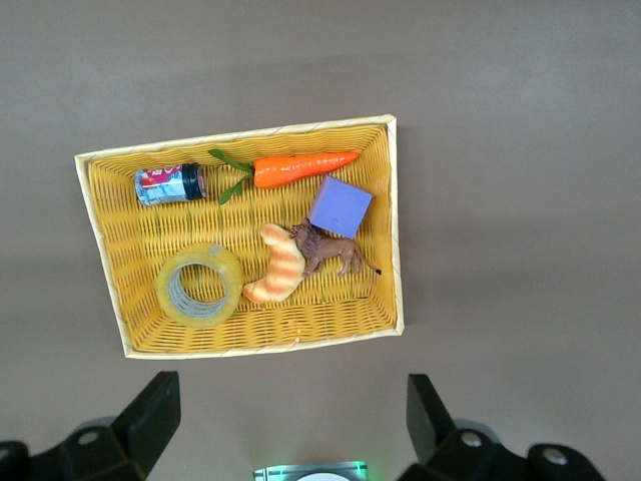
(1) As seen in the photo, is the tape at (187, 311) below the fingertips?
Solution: No
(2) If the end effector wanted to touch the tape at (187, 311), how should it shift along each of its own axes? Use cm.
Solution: Left: 17.4 centimetres, down: 8.0 centimetres, forward: 37.0 centimetres
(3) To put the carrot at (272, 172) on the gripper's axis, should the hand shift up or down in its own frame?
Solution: Up
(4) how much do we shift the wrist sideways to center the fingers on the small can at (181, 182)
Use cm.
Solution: Left: 16.4 centimetres
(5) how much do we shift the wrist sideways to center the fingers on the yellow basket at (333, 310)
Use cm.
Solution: Right: 2.9 centimetres
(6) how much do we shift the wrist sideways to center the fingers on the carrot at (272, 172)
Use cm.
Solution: Left: 5.1 centimetres
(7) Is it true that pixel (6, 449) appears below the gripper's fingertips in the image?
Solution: Yes
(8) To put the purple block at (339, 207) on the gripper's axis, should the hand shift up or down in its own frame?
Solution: Up
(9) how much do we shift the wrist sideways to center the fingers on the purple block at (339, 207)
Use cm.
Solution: Right: 3.4 centimetres
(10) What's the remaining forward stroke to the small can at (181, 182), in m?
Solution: 0.338 metres
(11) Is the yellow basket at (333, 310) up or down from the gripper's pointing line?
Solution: Down
